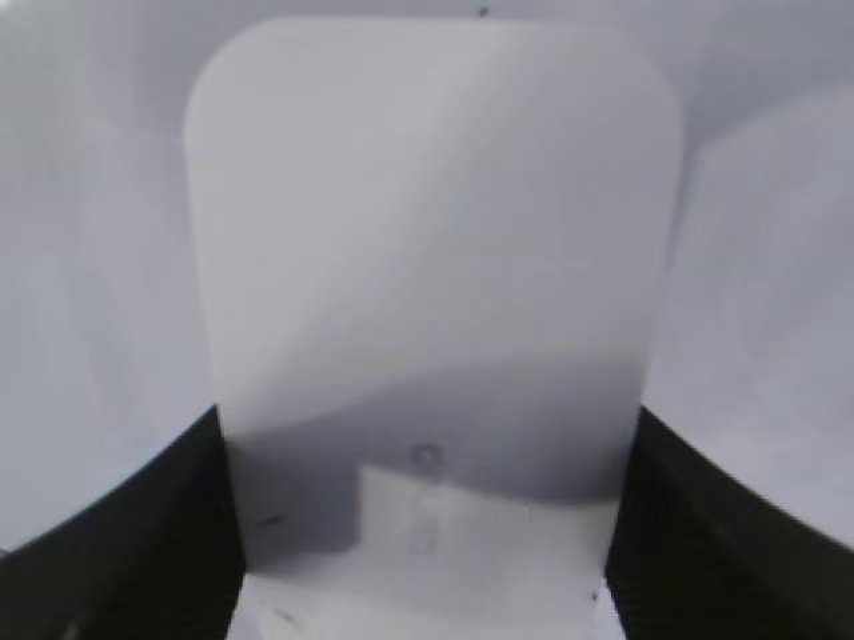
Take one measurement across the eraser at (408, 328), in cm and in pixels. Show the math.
Real size ≈ 6.2 cm
Edge pixels: (208, 328), (647, 328)
Size in the image = 647 − 208 = 439 px
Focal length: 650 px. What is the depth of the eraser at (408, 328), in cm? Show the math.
Depth = focal length × real size / size in the image = 650 × 6.2 / 439 = 9.2 cm
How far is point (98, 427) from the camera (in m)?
0.224
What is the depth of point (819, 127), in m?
0.194
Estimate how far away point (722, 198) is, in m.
0.200
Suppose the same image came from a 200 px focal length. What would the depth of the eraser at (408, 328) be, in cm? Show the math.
Depth = focal length × real size / size in the image = 200 × 6.2 / 439 = 2.8 cm
